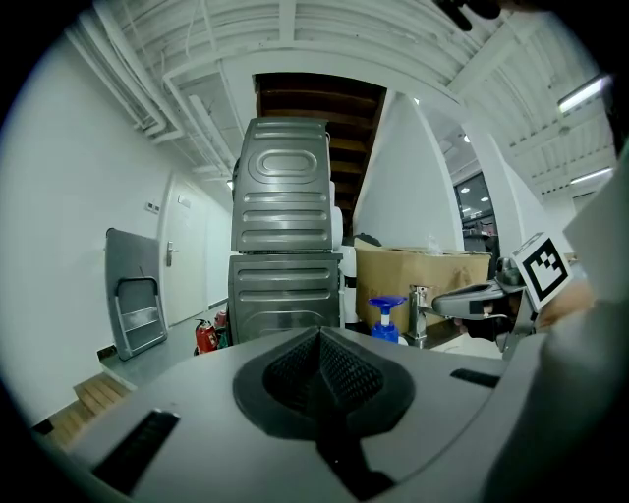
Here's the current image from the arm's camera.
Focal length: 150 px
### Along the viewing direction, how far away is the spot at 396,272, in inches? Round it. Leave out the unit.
21

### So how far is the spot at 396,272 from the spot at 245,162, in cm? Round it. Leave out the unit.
87

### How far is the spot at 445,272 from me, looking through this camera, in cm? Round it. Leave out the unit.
44

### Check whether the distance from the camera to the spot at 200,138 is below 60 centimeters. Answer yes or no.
No

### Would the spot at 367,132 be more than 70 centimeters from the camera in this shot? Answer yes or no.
Yes

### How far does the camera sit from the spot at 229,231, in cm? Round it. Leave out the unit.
320

